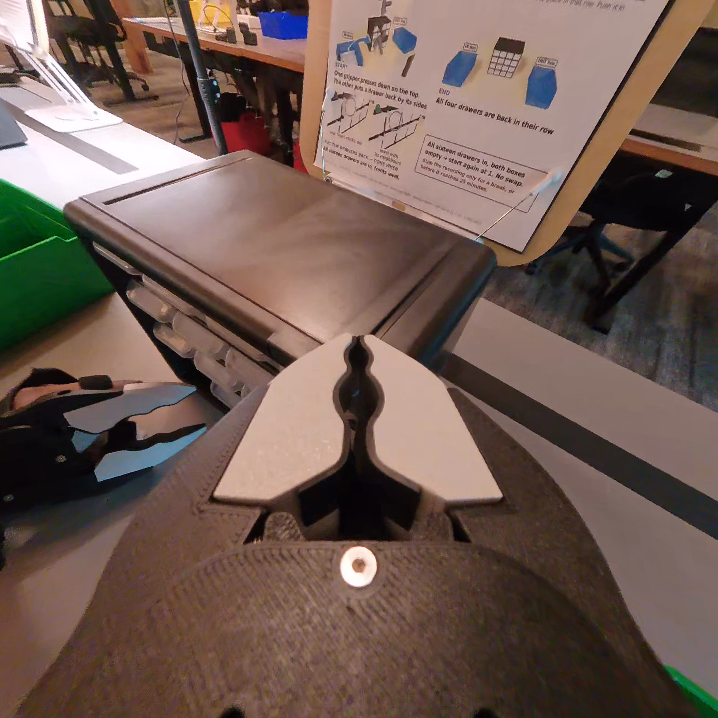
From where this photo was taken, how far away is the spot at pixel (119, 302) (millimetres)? About 443 mm
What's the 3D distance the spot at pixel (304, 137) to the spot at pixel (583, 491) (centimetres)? About 53.8 cm
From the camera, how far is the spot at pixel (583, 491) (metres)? About 0.328 m
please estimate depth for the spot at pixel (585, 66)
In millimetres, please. About 227 mm
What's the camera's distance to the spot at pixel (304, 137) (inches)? About 15.4 in
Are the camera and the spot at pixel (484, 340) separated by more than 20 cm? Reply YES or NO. YES
